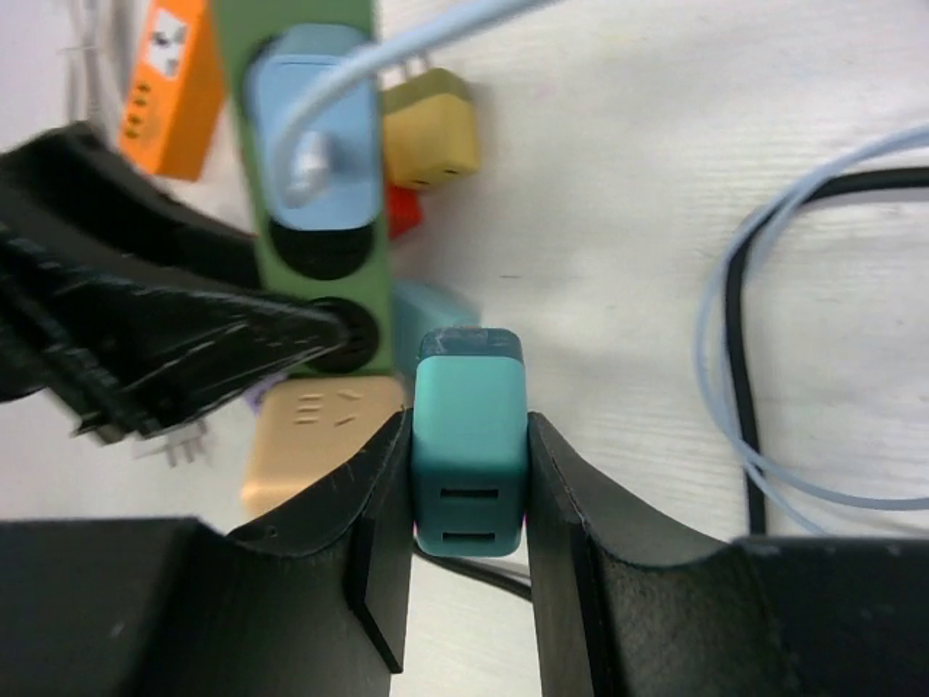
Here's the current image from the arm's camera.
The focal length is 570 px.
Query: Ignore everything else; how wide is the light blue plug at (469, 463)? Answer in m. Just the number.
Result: 0.024
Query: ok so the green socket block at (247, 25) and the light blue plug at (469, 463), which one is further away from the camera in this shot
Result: green socket block
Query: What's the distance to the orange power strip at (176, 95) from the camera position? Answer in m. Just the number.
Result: 0.343
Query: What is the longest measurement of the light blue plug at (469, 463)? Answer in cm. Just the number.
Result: 5.5
